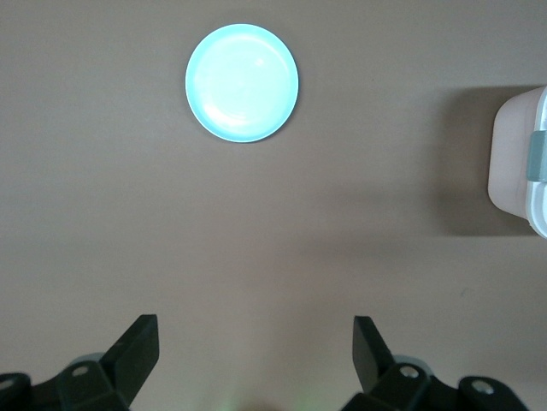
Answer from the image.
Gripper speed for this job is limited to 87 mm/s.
Quick one: the blue plate seen at x=242, y=81 nearer the lens than pixel x=202, y=331? True or false? -> True
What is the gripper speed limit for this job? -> 87 mm/s
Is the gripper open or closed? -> It is open.
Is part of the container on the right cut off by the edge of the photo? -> Yes, the container runs past the right edge of the photo.
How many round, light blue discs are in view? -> Just one.
Determine whether pixel x=47, y=330 is located at a distance greater than 100cm from the camera. True or false? -> False
